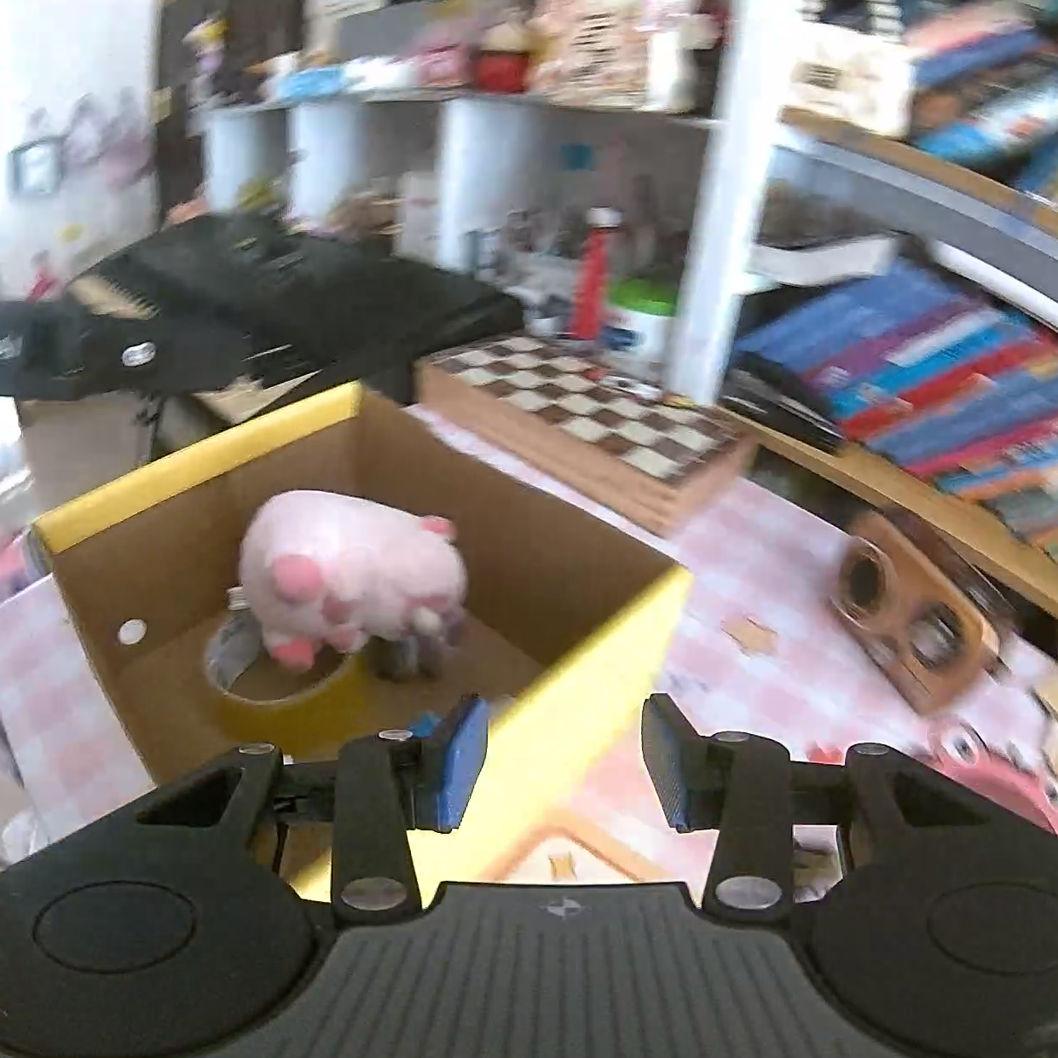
Can the hand, opened 3 centimeters, get around the pink plush pig?
=> nope
For the wooden two-holed block and the pink plush pig, whose distance to the camera is larger?
=> the wooden two-holed block
